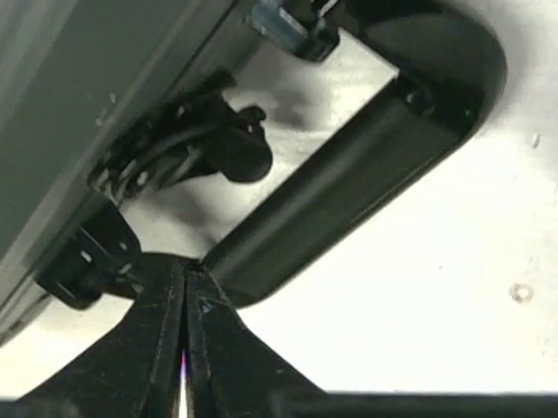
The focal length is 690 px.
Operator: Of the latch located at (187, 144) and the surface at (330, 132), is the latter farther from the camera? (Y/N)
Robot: Y
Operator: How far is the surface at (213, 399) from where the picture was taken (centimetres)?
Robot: Approximately 8 centimetres
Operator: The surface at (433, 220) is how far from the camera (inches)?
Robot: Approximately 8 inches
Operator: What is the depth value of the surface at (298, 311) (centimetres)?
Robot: Approximately 25 centimetres
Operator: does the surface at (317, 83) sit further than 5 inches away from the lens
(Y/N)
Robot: Y
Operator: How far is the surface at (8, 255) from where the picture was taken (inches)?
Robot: Approximately 7 inches
